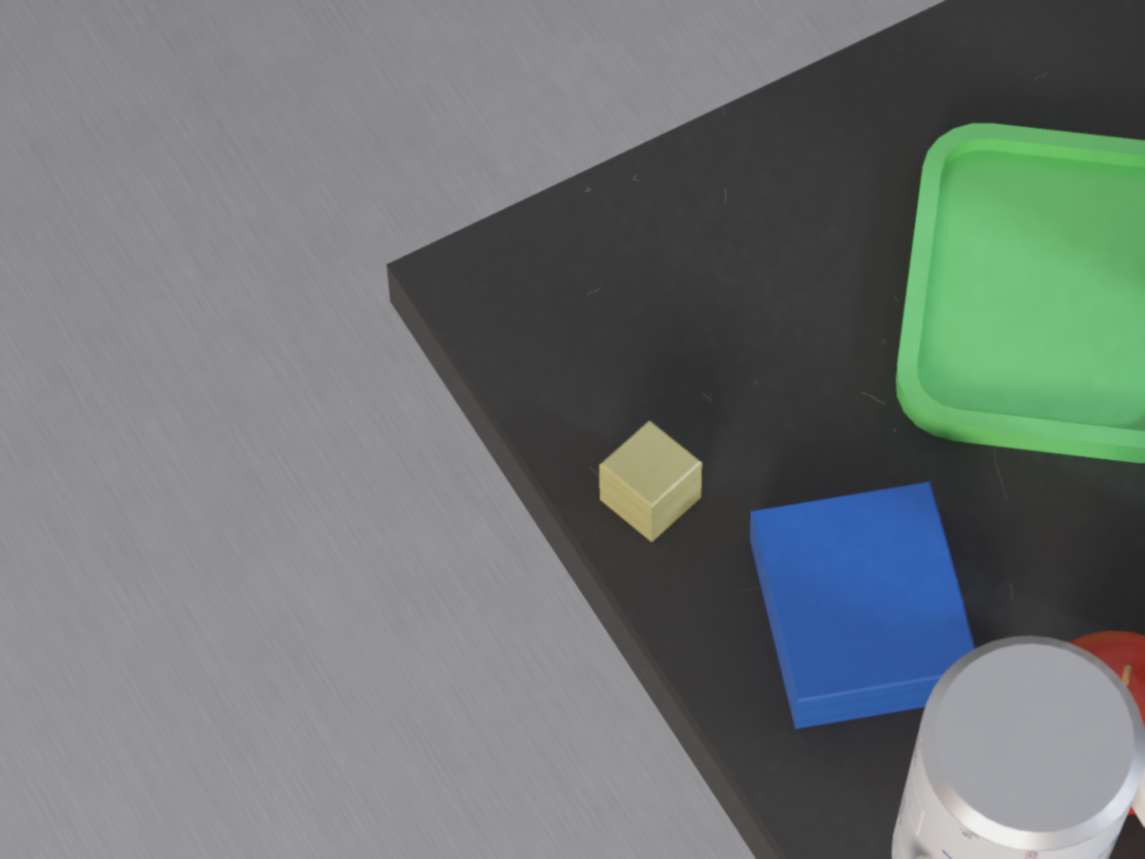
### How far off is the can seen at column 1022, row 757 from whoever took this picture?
1.16 m

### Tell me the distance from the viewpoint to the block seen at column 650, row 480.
1.46 m

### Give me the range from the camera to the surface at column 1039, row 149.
1.56 m

